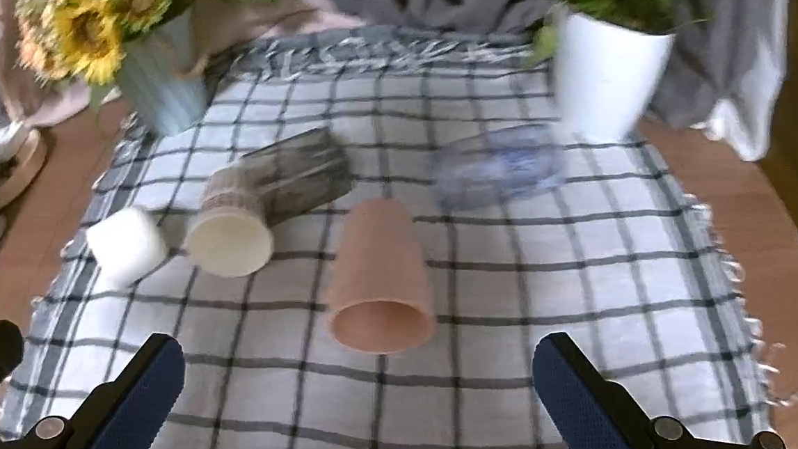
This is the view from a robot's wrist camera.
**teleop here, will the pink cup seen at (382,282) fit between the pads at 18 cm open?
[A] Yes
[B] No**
[A]

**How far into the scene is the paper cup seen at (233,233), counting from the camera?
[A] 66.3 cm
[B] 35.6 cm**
[B]

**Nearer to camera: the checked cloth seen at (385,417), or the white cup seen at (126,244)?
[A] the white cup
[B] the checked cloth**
[B]

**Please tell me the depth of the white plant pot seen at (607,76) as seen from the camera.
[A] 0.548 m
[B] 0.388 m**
[B]

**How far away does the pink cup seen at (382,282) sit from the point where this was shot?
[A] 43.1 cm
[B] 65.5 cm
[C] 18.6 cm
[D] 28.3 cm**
[D]

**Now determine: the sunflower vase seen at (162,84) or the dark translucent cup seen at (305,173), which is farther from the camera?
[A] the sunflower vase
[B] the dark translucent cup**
[A]

